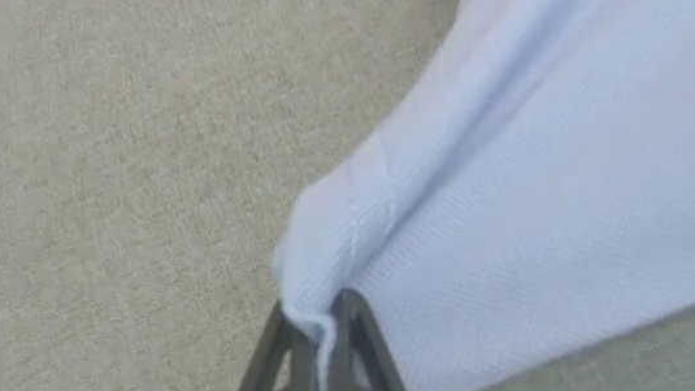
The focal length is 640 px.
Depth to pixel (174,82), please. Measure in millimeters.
~251 millimeters

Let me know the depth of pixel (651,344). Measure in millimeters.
~171 millimeters

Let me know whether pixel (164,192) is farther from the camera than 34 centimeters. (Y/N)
N

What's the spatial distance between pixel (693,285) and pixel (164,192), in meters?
~0.169 meters

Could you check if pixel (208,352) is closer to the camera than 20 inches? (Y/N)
Y

